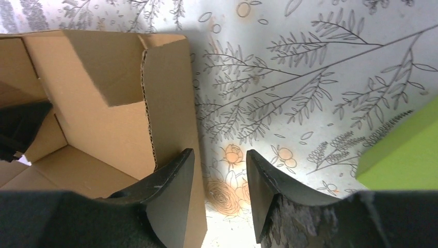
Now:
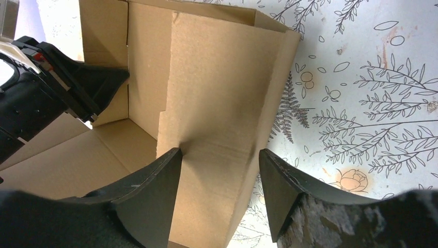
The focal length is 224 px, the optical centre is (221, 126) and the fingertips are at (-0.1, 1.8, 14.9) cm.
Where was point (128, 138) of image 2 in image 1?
[68, 164]
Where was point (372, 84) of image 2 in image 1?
[214, 69]
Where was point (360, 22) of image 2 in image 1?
[188, 17]
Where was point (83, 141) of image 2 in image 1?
[24, 179]
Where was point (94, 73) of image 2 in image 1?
[7, 113]
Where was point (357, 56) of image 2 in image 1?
[197, 47]
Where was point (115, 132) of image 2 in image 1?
[54, 162]
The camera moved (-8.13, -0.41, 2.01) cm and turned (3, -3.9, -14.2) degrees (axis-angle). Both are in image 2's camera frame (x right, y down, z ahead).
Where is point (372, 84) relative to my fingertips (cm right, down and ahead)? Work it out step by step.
Same point in image 1: (214, 69)
Lens distortion: small
With the camera's turn undone = (214, 69) rotated by (-3, 3.9, 14.2) degrees = (242, 83)
Shift in x = 242 − 372 = -130 px
Pixels from centre = 242 − 221 = 21 px
Depth = (focal length × move right − pixels from centre × move ahead) ÷ shift = (224 × (-8.13) − 21 × 2.01) ÷ (-130) = (-1821.12 − 42.21) ÷ (-130) = -1863.33 ÷ (-130) = 14.3 cm
Right of the camera ≈ 9.8 cm
Down from the camera ≈ -2.7 cm
Offset = (right, down, depth) − fingertips = (9.8, -2.7, 14.3) − (-0.1, 1.8, 14.9) = (9.9, -4.5, -0.6) cm
Is that point where the fingertips would close? no
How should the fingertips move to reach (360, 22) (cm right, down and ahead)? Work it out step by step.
Same point in image 1: (188, 17)
Lens distortion: small
With the camera's turn undone = (188, 17) rotated by (-3, 3.9, 14.2) degrees = (229, 29)
Shift in x = 229 − 360 = -131 px
Pixels from centre = 229 − 221 = 8 px
Depth = (focal length × move right − pixels from centre × move ahead) ÷ shift = (224 × (-8.13) − 8 × 2.01) ÷ (-131) = (-1821.12 − 16.08) ÷ (-131) = -1837.2 ÷ (-131) = 14.0 cm
Right of the camera ≈ 8.8 cm
Down from the camera ≈ -6.6 cm
Offset = (right, down, depth) − fingertips = (8.8, -6.6, 14.0) − (-0.1, 1.8, 14.9) = (8.9, -8.4, -0.9) cm
Is that point where the fingertips would close? no
